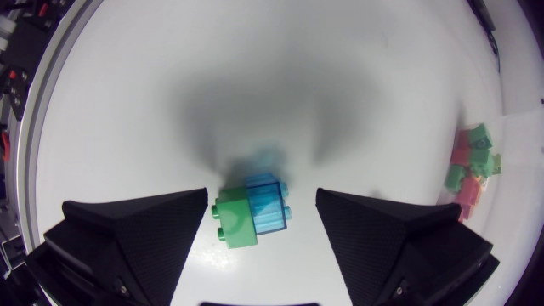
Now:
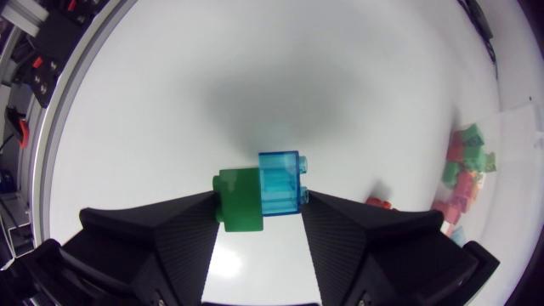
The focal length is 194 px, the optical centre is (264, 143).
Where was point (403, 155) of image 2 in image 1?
[404, 161]
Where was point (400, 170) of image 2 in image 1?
[401, 178]
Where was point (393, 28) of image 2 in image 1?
[392, 13]
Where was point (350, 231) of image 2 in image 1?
on the gripper
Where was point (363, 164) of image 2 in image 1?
[357, 174]
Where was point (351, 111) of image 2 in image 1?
[344, 111]
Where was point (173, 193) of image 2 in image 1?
hidden
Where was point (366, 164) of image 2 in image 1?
[362, 174]
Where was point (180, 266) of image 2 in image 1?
on the gripper
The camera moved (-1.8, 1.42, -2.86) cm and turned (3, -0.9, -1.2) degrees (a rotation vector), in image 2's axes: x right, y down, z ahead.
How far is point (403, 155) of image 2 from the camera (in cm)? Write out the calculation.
Same point in image 1: (404, 161)
Lens distortion: too large to triangulate
Estimated depth ≈ 17.8 cm
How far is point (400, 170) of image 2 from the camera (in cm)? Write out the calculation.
Same point in image 1: (401, 178)
Lens distortion: too large to triangulate
Estimated depth ≈ 17.7 cm
